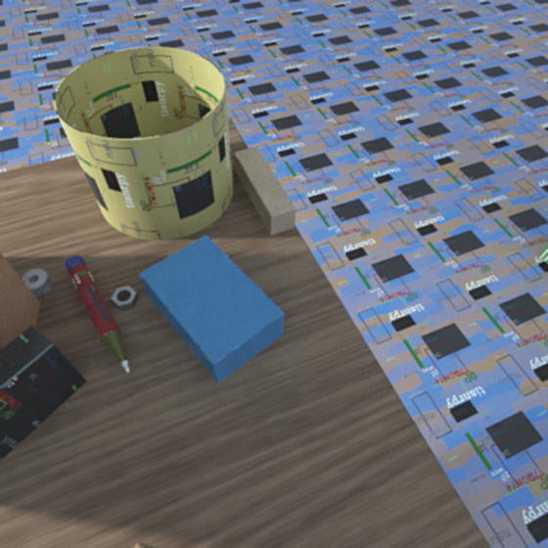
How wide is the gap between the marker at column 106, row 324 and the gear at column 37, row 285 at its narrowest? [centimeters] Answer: 1.4
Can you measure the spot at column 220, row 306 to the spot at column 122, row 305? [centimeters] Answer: 8.2
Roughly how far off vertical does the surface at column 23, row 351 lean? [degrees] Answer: 90
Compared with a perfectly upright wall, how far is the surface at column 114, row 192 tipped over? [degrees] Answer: 0
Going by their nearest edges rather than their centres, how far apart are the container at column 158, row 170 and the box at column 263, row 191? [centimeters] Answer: 0.6
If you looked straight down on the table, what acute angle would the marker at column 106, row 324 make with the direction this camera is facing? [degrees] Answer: 35
